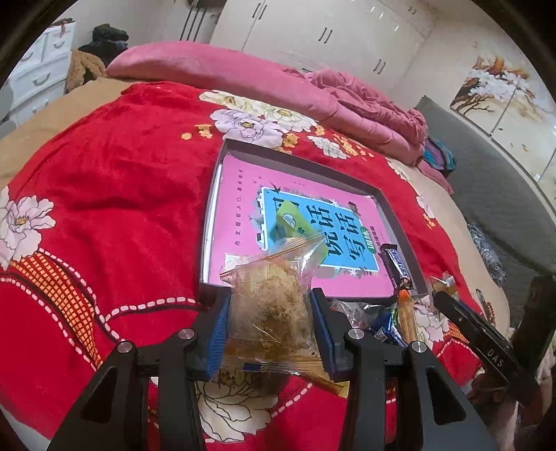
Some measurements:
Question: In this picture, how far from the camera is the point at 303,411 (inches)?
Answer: Depth: 5.4 inches.

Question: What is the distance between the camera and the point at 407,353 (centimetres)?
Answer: Roughly 6.3 centimetres from the viewpoint.

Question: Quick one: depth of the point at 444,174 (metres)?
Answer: Around 1.200 metres.

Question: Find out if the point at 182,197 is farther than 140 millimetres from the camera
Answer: yep

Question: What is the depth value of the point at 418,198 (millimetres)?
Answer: Looks like 523 millimetres.

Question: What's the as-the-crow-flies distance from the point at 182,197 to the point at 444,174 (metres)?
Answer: Just about 1.764 metres.

